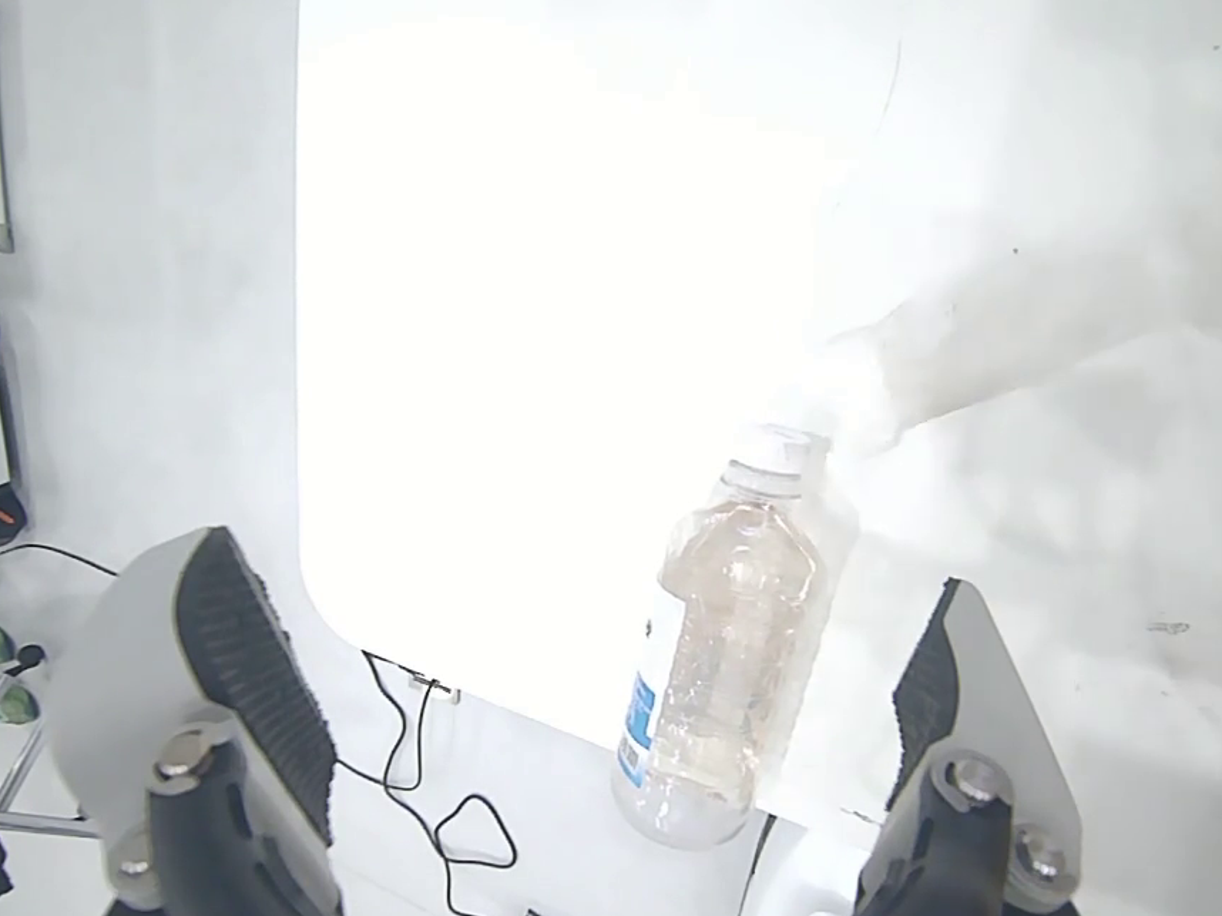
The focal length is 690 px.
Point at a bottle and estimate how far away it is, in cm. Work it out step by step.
Pixel: (711, 711)
Edge pixels: (678, 847), (778, 427)
Apparent size = √((778 - 678)² + (847 - 427)²) = 432 px
Physical size ≈ 18.6 cm
Distance from the camera = focal length · physical size / apparent size = 690 · 18.6 / 432 = 29.7 cm
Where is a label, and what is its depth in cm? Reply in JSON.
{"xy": [667, 611], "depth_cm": 27.1}
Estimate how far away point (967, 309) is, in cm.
24.6
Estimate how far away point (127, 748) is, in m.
0.084
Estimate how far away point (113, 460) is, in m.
1.406
